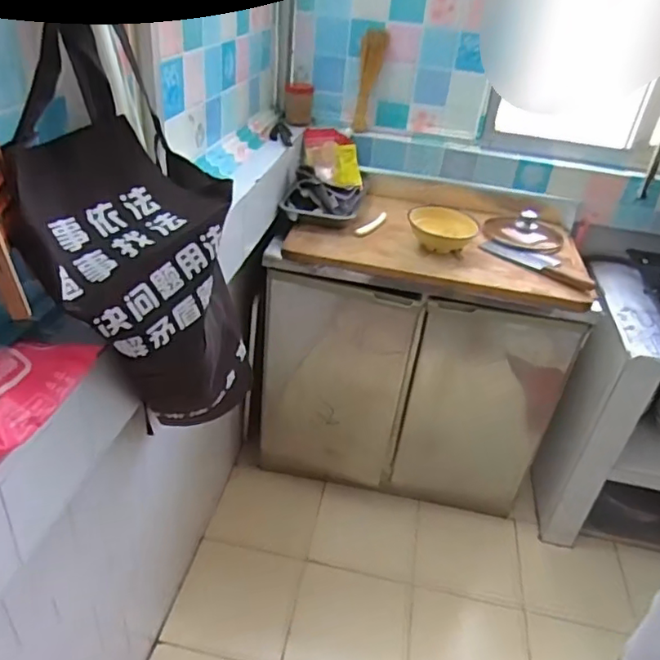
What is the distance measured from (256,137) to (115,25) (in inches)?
31.06

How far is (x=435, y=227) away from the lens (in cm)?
138.3

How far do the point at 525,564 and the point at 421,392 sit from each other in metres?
0.65

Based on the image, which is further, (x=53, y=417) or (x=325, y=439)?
(x=325, y=439)

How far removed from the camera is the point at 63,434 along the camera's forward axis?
0.62 meters

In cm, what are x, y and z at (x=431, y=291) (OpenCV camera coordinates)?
(25.1, -9.6, 139.5)

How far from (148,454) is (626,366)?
111.5cm

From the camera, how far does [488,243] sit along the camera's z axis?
1.47 m

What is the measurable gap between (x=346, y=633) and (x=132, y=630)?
20.97 inches

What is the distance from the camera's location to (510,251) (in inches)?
56.94

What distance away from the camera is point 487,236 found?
151.5 centimetres

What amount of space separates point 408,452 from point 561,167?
36.74 inches

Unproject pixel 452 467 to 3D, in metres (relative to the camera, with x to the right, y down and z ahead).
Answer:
(0.354, 0.399, 1.642)

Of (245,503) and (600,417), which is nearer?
(600,417)

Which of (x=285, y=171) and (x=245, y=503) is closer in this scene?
(x=285, y=171)

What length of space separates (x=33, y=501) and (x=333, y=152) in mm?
1251

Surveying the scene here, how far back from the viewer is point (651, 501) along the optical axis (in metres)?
1.52

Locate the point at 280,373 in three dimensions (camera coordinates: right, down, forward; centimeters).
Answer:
(-13.9, 12.3, 158.8)

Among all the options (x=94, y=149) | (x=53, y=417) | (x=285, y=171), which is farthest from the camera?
(x=285, y=171)

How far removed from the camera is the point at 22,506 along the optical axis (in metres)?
0.57

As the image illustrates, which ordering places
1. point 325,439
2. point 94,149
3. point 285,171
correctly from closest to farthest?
1. point 94,149
2. point 285,171
3. point 325,439

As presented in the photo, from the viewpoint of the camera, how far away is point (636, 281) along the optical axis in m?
1.62

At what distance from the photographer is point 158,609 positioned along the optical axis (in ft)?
4.41
